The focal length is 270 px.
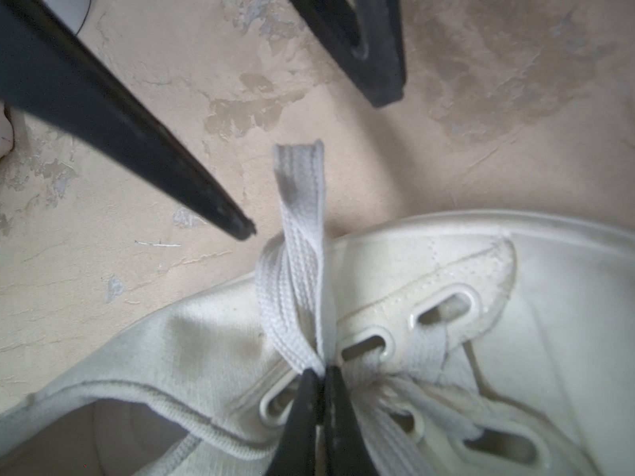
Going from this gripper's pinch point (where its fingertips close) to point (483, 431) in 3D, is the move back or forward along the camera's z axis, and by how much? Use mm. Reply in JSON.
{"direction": "back", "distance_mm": 17}

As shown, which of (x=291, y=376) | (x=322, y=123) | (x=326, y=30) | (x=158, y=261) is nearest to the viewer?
(x=326, y=30)

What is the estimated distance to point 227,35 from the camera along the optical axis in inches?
7.63

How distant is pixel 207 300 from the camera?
10.7cm

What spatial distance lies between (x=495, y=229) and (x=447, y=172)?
2.39 inches

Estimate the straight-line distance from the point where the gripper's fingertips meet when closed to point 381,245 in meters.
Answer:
0.052

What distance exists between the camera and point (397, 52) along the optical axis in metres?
0.062

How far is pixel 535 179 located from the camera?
12.0 cm

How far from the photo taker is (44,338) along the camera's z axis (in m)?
0.203

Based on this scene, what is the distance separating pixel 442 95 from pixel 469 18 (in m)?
0.043

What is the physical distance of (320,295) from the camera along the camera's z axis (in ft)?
0.291

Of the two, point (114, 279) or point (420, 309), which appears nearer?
point (420, 309)

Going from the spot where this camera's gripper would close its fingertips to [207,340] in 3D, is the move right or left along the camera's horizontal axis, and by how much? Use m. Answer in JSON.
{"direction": "left", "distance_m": 0.041}

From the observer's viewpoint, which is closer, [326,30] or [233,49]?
[326,30]

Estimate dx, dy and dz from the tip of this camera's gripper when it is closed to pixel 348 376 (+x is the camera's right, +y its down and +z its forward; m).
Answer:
(0.011, -0.003, 0.001)

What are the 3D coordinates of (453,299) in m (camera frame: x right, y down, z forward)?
(0.045, 0.019, 0.088)

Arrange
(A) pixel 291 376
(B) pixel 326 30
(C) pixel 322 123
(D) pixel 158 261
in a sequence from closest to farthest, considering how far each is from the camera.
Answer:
(B) pixel 326 30, (A) pixel 291 376, (C) pixel 322 123, (D) pixel 158 261

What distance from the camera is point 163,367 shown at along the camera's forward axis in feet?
0.306

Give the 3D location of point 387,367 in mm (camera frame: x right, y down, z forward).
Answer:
(25, 42, 93)

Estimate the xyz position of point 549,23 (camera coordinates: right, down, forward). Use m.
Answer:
(0.114, -0.099, 0.129)

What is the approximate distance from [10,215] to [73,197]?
0.078m

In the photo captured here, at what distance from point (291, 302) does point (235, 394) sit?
0.113 feet

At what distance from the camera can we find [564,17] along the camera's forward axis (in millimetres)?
127

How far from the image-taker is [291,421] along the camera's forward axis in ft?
0.233

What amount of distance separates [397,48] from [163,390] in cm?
11.6

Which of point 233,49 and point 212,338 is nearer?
point 212,338

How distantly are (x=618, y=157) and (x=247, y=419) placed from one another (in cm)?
17.7
